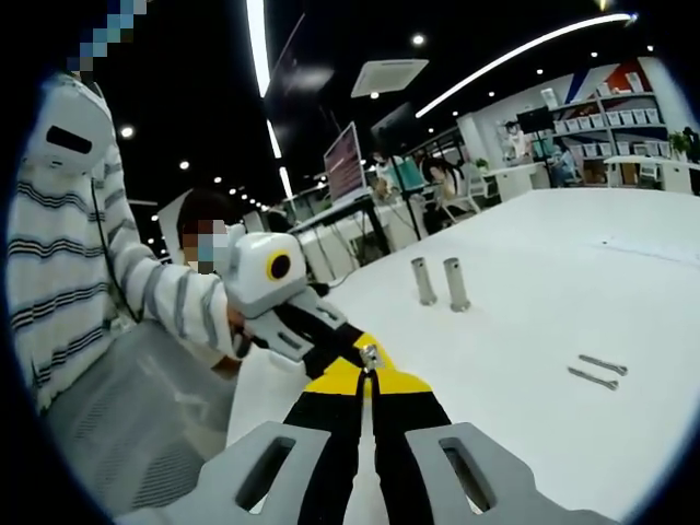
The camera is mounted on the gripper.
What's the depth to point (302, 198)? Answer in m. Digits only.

4.97

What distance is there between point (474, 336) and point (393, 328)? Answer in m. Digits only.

0.11

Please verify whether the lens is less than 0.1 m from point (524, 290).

no

